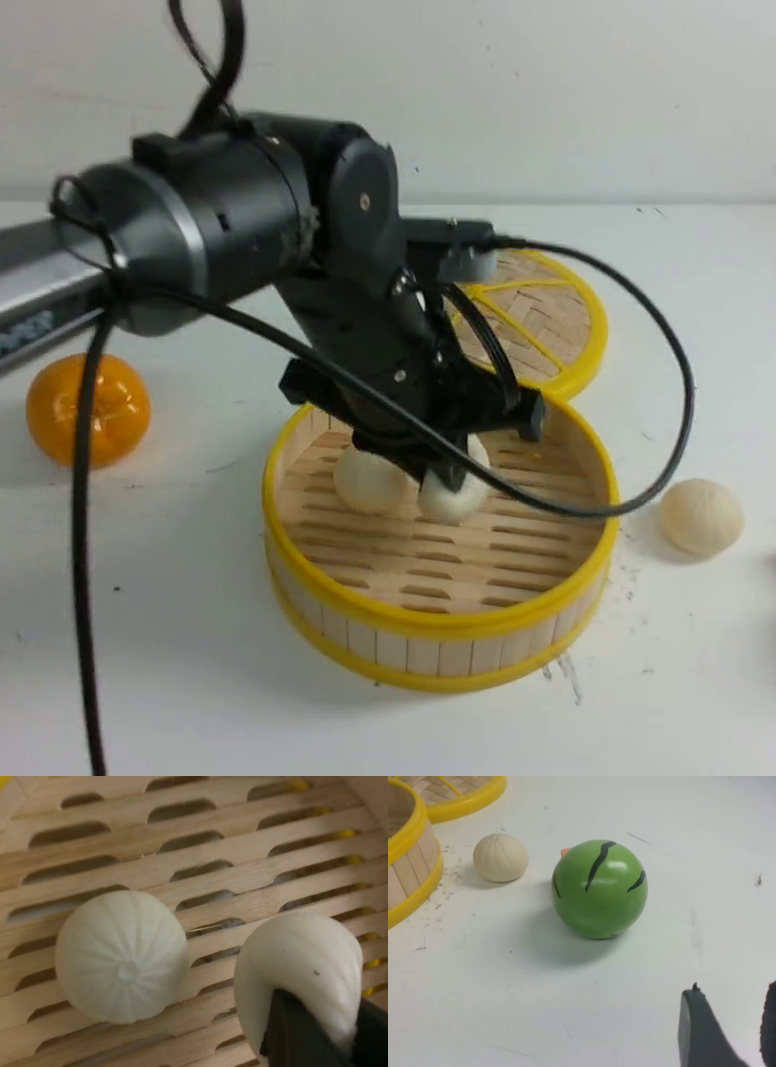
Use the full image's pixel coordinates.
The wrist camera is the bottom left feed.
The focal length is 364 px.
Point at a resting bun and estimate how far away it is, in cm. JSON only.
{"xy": [122, 956], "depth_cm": 12.5}
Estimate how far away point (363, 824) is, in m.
0.186
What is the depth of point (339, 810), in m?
0.184
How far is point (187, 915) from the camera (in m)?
0.171
